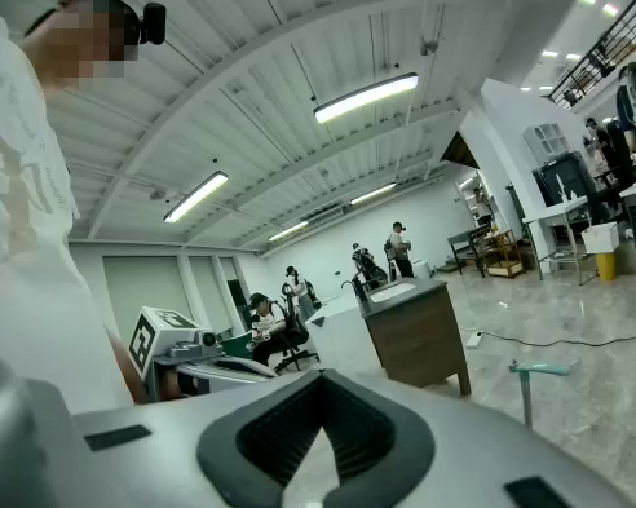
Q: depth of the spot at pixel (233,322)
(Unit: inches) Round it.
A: The depth is 167 inches.
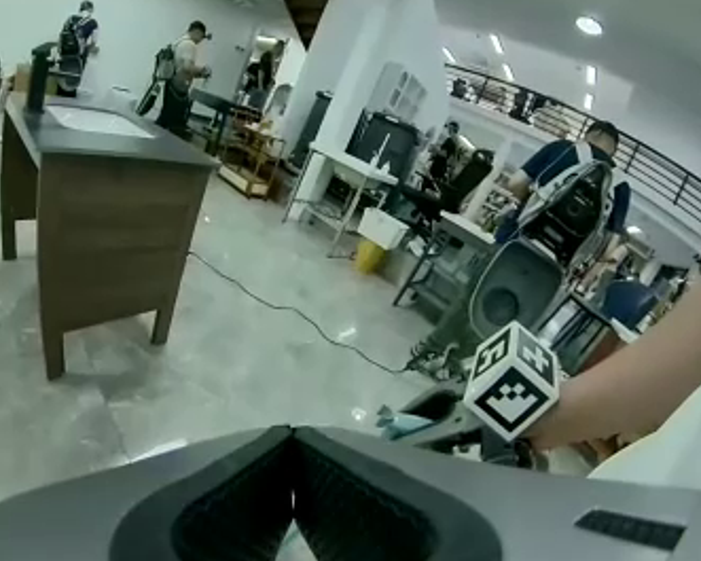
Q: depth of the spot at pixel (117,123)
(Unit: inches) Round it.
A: The depth is 33 inches.
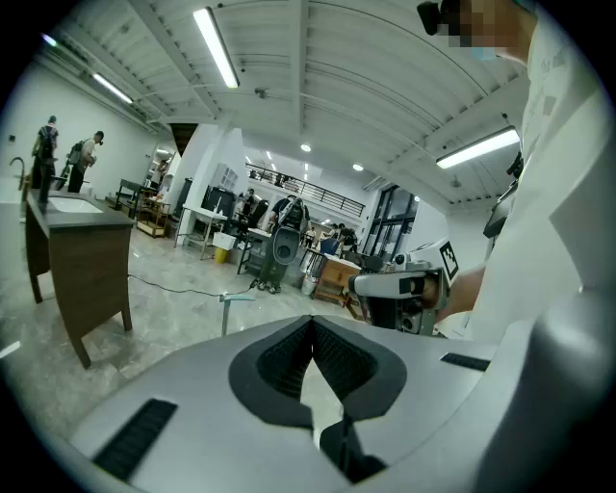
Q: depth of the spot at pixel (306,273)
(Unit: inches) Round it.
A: The depth is 99 inches.
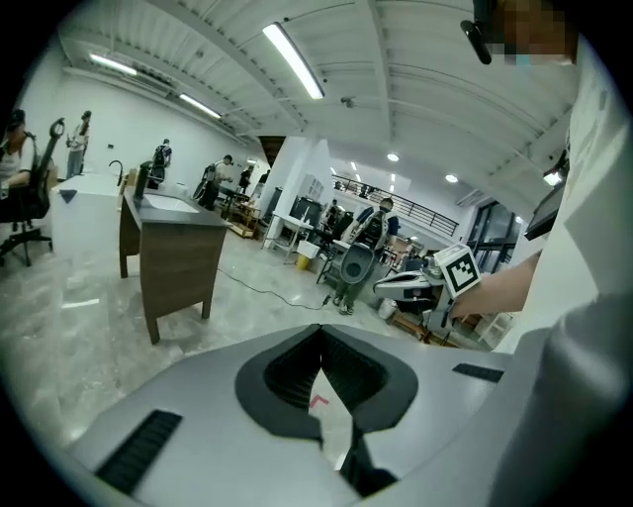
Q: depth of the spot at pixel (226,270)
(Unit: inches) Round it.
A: The depth is 63 inches.
